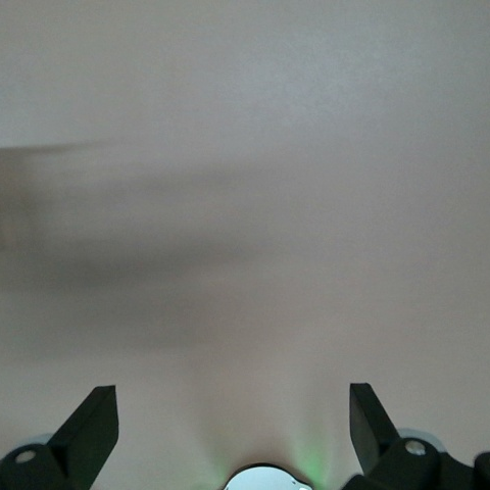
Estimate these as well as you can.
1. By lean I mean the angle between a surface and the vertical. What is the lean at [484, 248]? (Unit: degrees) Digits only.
90
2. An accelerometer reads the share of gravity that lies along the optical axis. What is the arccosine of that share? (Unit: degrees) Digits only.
17
